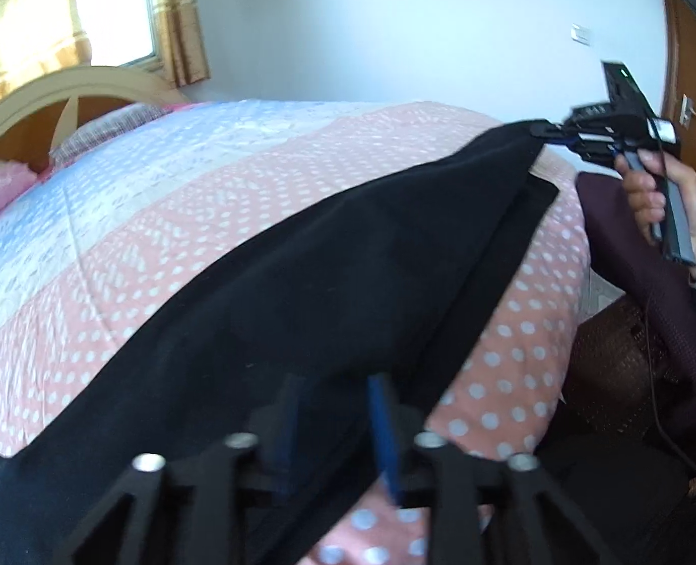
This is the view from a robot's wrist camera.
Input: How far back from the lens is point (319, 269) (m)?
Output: 0.193 m
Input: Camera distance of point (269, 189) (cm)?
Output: 31.4 cm
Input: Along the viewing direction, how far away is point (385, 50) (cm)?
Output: 123.4 cm
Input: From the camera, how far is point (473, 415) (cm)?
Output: 14.3 cm
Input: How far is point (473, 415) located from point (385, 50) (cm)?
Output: 167.0 cm
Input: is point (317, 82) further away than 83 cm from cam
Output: yes
